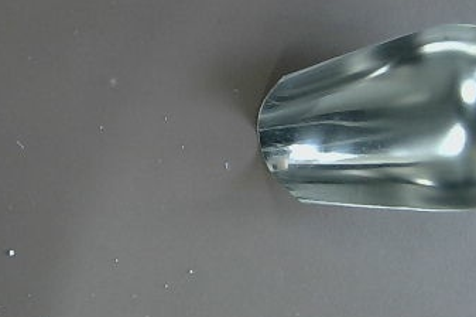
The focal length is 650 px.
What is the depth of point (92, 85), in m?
0.375
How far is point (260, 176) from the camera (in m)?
0.375
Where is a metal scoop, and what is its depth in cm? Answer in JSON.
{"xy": [434, 119], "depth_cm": 34.5}
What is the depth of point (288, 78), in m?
0.368
